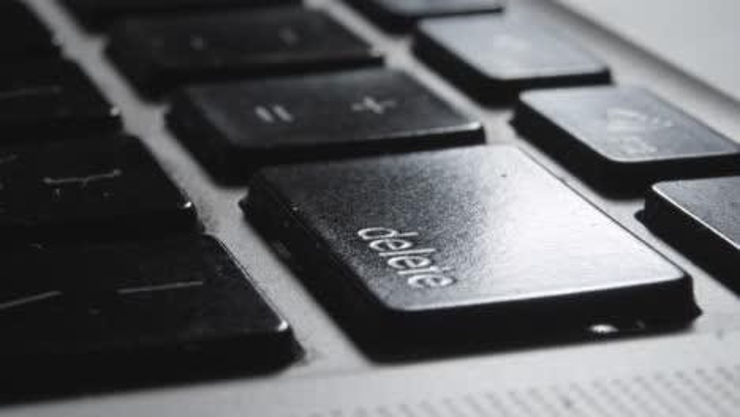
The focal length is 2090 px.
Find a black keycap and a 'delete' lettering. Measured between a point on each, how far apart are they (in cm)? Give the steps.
Black keycap: at (460, 247), depth: about 11.0 cm
'delete' lettering: at (407, 258), depth: about 10.8 cm
Offset in the image plane: about 0.3 cm
Depth offset = 11.0 - 10.8 = 0.2 cm
Straight-line distance = sqrt(offset in the image plane^2 + depth offset^2) = sqrt(0.3^2 + 0.2^2) = 0.4 cm
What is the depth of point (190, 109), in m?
0.13
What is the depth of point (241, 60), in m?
0.15
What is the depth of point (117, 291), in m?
0.10
